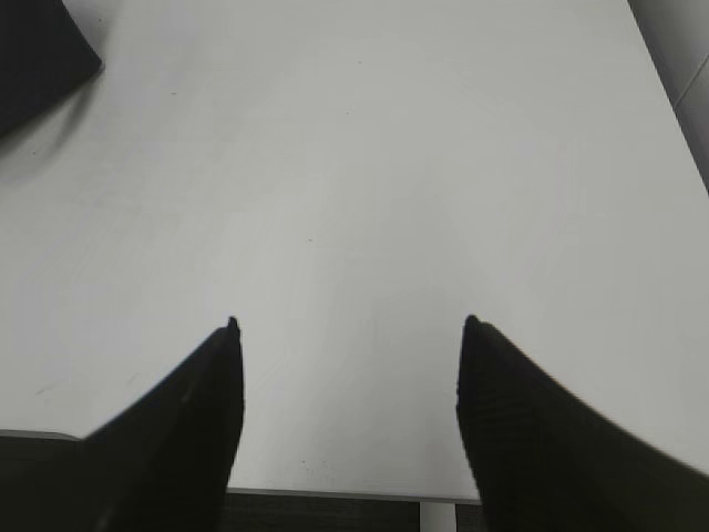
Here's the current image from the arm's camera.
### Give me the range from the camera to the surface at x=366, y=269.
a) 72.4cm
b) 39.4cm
b

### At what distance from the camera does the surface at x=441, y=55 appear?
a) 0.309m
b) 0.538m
b

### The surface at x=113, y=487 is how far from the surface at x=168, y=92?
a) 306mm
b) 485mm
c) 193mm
b

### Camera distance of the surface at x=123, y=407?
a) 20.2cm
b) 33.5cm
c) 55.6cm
b

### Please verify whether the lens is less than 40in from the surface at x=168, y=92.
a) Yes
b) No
a

